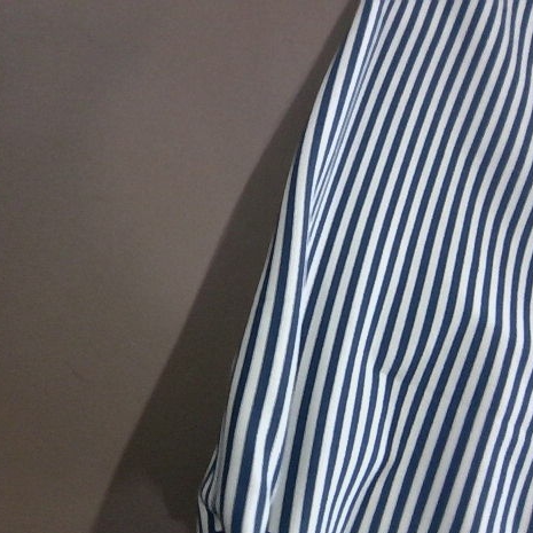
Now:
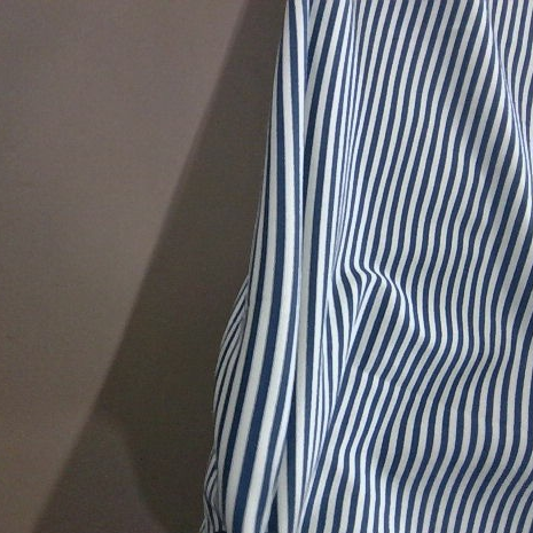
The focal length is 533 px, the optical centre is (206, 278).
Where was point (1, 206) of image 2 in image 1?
[74, 224]
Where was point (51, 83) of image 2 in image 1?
[134, 85]
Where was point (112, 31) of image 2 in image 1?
[205, 27]
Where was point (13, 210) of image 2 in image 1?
[87, 228]
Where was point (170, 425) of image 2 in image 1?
hidden
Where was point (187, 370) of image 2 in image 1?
hidden
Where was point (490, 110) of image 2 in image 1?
out of view
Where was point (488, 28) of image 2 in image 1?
out of view
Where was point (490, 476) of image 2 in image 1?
out of view
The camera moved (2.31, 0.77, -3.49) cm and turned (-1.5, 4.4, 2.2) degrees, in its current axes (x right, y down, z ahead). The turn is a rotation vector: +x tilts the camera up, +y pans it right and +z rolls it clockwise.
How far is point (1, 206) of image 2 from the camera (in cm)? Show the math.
In image 1: (74, 224)
Lens distortion: small
Without the rotation = (74, 224) rotated by (1.5, -4.4, -2.2) degrees = (27, 215)
Disparity in x = 27 − 1 = 26 px
Pixels from centre = 27 − 206 = -179 px
Depth = (focal length × move right − pixels from centre × move ahead) / disparity = (533 × 2.31 − (-179) × (-3.49)) / 26 = (1231.23 − 624.71) / 26 = 606.52 / 26 = 23.3 cm
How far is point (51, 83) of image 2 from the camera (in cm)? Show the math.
In image 1: (134, 85)
Lens distortion: small
Without the rotation = (134, 85) rotated by (1.5, -4.4, -2.2) degrees = (83, 70)
Disparity in x = 83 − 51 = 32 px
Pixels from centre = 83 − 206 = -123 px
Depth = (focal length × move right − pixels from centre × move ahead) / disparity = (533 × 2.31 − (-123) × (-3.49)) / 32 = (1231.23 − 429.27) / 32 = 801.96 / 32 = 25.1 cm
